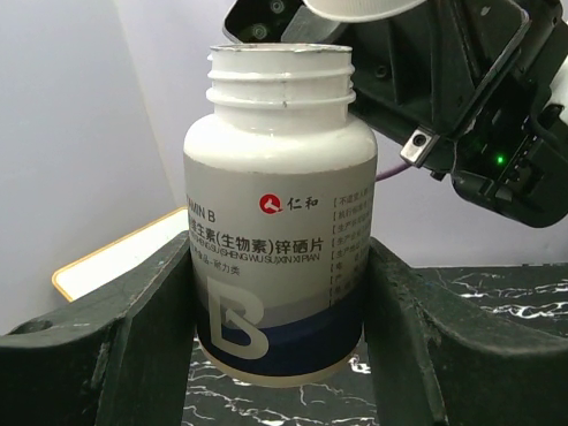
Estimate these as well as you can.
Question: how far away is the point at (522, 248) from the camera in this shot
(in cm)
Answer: The camera sees the point at (522, 248) at a depth of 72.5 cm.

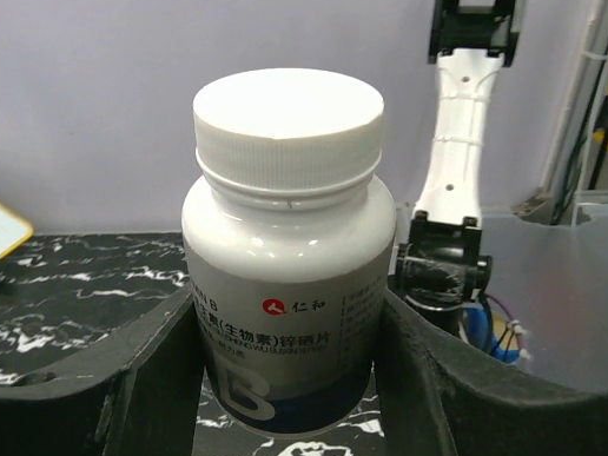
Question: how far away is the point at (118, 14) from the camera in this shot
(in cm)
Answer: The camera sees the point at (118, 14) at a depth of 60.7 cm.

